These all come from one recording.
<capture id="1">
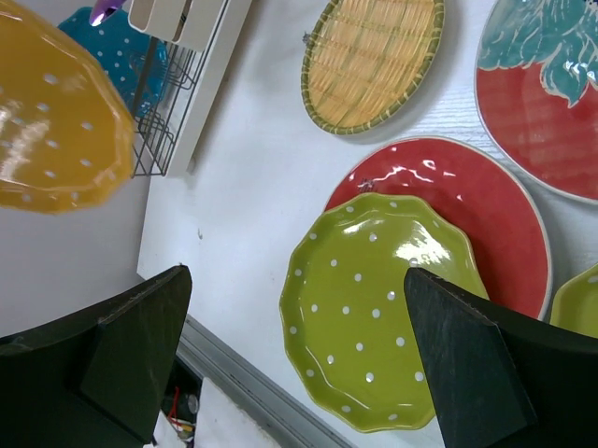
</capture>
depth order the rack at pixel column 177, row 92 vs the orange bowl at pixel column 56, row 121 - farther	the rack
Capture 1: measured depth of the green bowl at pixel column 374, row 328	12.2 inches
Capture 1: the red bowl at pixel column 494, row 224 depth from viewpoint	10.4 inches
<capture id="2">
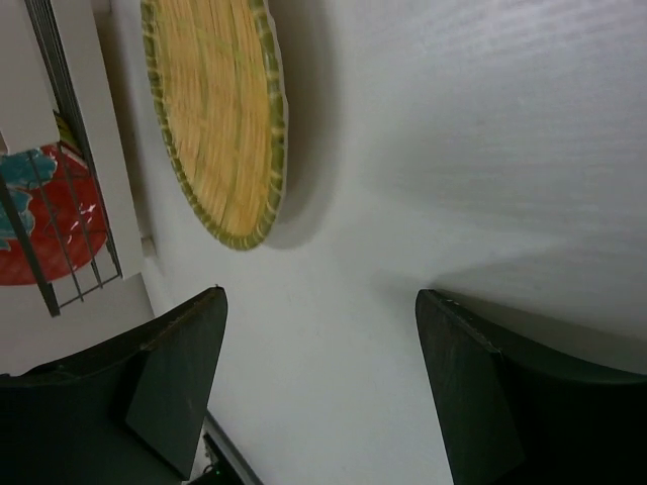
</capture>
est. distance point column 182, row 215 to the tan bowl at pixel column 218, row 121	7.2 inches
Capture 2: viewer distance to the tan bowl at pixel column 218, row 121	9.3 inches
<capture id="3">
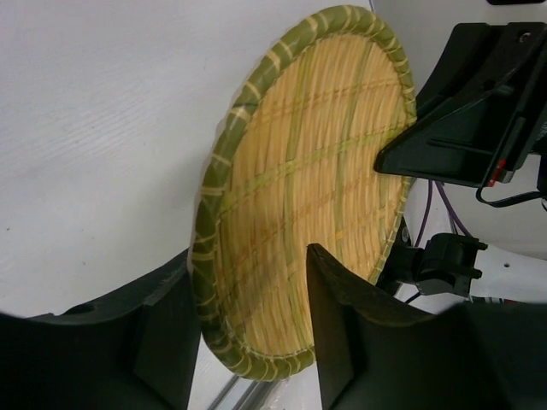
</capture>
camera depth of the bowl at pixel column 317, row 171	6.3 inches
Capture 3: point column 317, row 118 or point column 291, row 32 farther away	point column 317, row 118
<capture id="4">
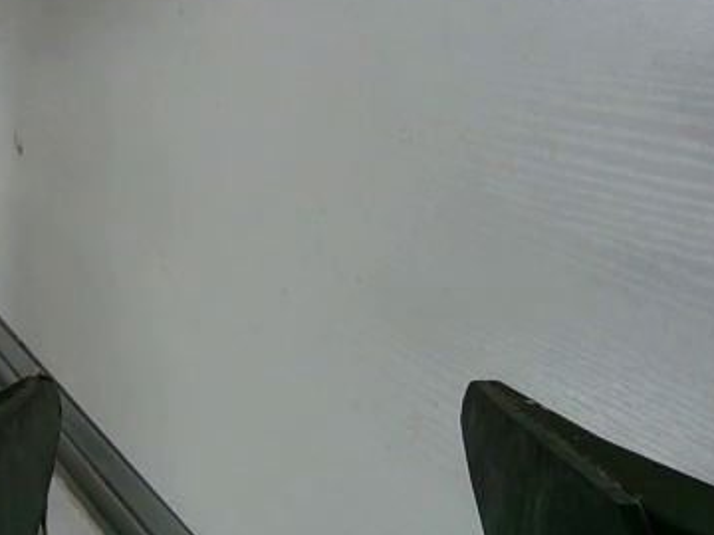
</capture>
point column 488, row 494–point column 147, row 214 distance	11.3 inches
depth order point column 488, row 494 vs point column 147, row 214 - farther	point column 147, row 214
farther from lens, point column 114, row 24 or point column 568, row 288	point column 114, row 24
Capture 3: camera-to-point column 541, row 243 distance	29.0 inches
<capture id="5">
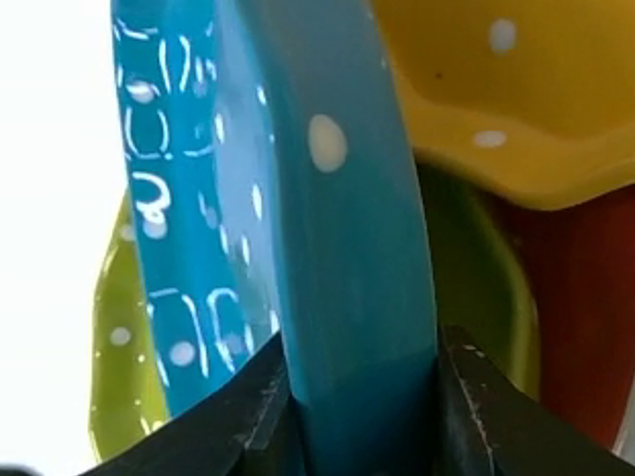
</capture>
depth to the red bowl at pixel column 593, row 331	7.0 inches
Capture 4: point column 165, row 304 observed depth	14.9 inches
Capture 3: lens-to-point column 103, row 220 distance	10.5 inches
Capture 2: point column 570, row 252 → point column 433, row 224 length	1.8 inches
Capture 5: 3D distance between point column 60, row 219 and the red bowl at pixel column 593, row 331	13.8 inches
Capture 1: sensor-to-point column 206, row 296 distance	23.5 inches
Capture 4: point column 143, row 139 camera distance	15.1 inches
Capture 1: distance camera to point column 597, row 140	8.9 inches
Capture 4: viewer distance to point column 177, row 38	13.9 inches
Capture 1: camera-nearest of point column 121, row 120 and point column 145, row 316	point column 145, row 316
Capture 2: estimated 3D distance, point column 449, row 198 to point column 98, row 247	20.0 inches
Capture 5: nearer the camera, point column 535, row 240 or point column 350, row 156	point column 350, row 156
